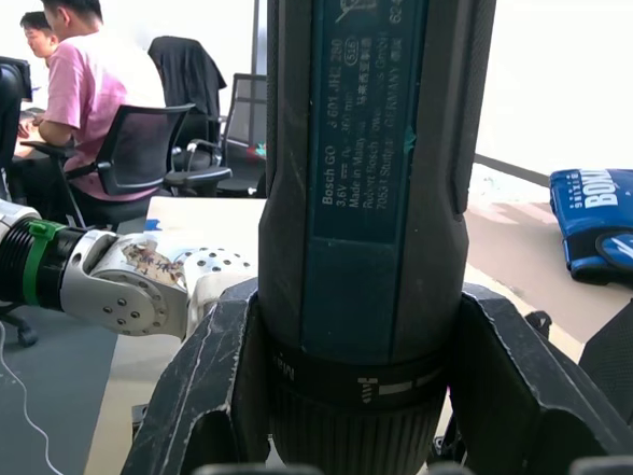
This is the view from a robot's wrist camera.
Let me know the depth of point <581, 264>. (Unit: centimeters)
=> Maybe 50.3cm.
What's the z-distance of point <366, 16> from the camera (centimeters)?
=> The depth is 5.7cm.
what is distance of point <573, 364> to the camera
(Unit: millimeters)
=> Roughly 60mm.
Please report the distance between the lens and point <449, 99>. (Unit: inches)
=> Roughly 2.4in from the viewpoint.
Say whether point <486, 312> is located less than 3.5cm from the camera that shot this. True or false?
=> False.
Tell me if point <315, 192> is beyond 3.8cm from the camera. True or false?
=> True.
